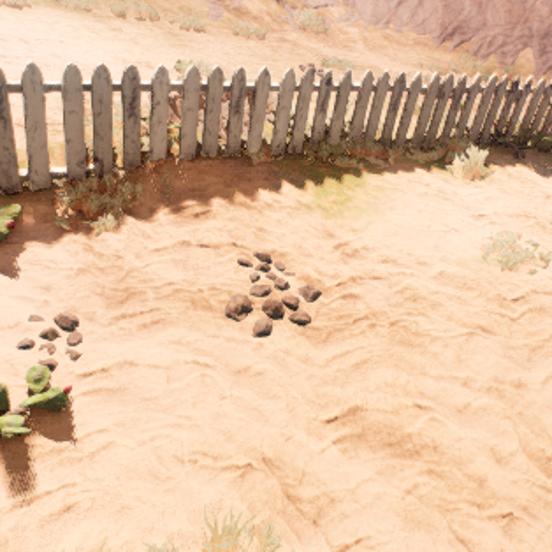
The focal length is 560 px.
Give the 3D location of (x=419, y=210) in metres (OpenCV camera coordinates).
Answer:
(1.40, -0.64, 5.37)

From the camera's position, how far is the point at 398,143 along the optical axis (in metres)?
6.67

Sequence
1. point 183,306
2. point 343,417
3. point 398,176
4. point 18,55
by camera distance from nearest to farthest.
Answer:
point 343,417 < point 183,306 < point 398,176 < point 18,55

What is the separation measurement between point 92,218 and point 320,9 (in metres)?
9.37

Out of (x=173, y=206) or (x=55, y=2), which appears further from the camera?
(x=55, y=2)

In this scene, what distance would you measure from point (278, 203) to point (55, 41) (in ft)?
15.8

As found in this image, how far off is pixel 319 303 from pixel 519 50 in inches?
417

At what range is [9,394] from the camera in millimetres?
3041

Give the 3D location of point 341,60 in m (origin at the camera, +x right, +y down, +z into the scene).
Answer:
(1.19, -3.79, 9.86)

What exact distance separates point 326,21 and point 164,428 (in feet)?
35.8

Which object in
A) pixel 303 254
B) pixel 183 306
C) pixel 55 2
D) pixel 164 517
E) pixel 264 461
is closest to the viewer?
pixel 164 517

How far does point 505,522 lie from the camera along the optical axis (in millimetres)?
2849

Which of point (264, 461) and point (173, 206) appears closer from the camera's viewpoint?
point (264, 461)

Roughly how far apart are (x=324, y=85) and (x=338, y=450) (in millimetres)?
3899

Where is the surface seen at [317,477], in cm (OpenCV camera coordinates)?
(22, 104, 291)

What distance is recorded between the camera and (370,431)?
10.7 feet

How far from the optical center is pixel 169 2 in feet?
34.3

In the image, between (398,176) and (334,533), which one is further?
(398,176)

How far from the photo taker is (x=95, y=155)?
16.0 feet

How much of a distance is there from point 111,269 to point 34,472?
1.73 metres

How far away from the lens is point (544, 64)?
11668 mm

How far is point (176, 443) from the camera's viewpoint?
293 centimetres

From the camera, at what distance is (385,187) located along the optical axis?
5.67m
